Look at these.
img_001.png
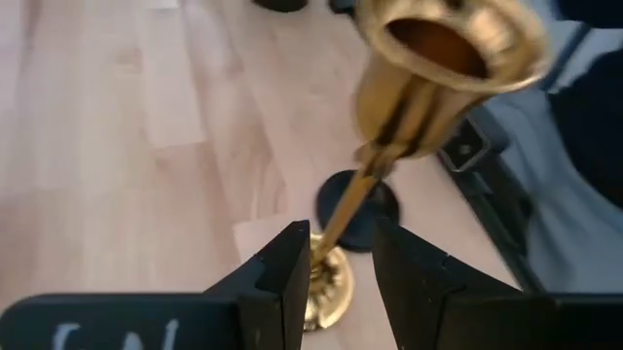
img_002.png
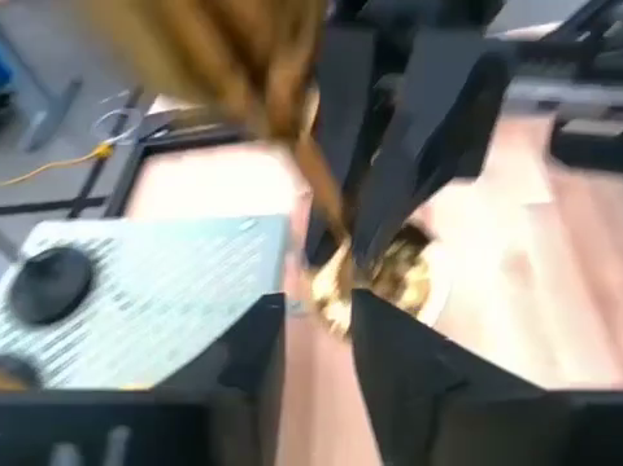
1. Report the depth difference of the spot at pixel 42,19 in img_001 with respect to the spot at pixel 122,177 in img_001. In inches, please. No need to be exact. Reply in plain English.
The distance from the camera to the spot at pixel 42,19 in img_001 exceeds that to the spot at pixel 122,177 in img_001 by 3 in.
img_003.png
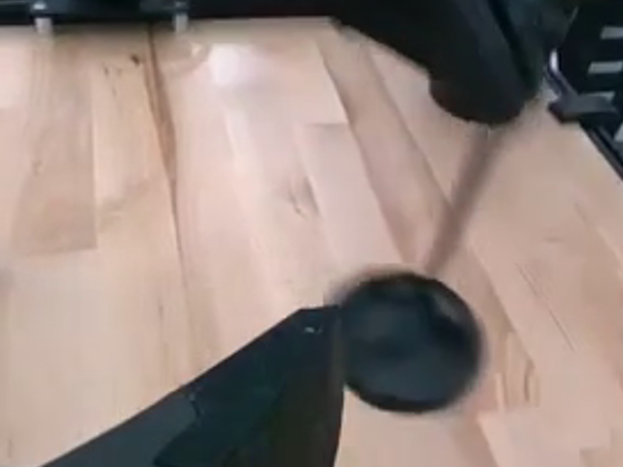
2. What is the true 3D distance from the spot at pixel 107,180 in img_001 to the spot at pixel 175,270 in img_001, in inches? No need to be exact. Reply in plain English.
A string stretched from the spot at pixel 107,180 in img_001 to the spot at pixel 175,270 in img_001 would measure 3 in.
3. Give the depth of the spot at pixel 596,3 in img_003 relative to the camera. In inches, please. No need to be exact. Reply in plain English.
The spot at pixel 596,3 in img_003 has a depth from the camera of 29 in.
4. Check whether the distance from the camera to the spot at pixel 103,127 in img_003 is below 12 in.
No.
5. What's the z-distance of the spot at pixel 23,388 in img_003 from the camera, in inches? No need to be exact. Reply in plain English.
The spot at pixel 23,388 in img_003 is at a depth of 16 in.
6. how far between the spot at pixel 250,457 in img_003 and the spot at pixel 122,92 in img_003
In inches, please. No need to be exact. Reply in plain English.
Going straight from the spot at pixel 250,457 in img_003 to the spot at pixel 122,92 in img_003 covers 22 in.
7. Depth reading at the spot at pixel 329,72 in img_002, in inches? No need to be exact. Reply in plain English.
Looking through the camera, the spot at pixel 329,72 in img_002 is about 5 in away.
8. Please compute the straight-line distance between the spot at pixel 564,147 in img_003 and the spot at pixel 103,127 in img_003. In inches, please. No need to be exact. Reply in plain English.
Going straight from the spot at pixel 564,147 in img_003 to the spot at pixel 103,127 in img_003 covers 14 in.
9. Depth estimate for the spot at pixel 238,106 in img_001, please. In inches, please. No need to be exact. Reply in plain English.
The spot at pixel 238,106 in img_001 appears at a camera distance of 11 in.
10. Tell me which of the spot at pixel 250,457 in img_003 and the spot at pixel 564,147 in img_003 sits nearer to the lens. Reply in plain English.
Between the spot at pixel 250,457 in img_003 and the spot at pixel 564,147 in img_003, the one that comes first in depth is the spot at pixel 250,457 in img_003.
